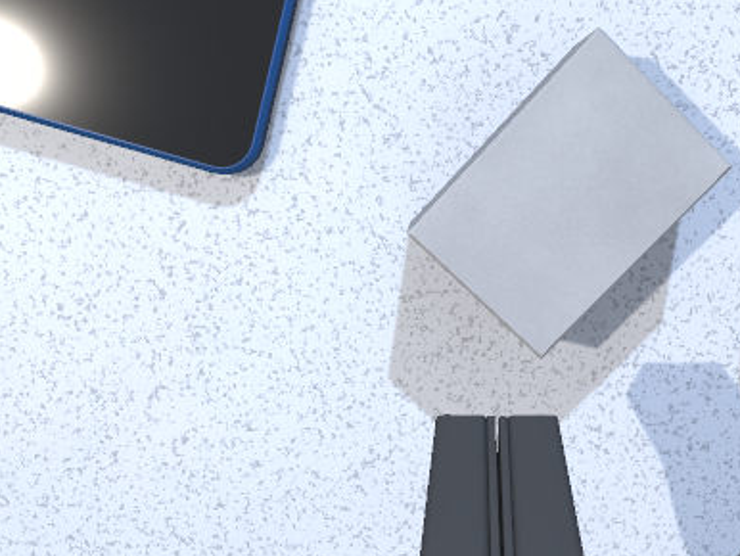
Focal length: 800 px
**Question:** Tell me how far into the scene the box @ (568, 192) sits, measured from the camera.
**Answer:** I'd estimate 18.8 centimeters.

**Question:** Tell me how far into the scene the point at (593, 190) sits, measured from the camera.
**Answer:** I'd estimate 18.8 centimeters.

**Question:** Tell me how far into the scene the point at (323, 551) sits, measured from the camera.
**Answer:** I'd estimate 24.3 centimeters.

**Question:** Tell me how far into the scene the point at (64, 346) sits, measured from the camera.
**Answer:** I'd estimate 23.9 centimeters.

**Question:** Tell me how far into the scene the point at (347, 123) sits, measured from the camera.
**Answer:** I'd estimate 22.4 centimeters.

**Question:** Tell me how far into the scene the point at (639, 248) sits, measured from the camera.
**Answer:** I'd estimate 18.9 centimeters.

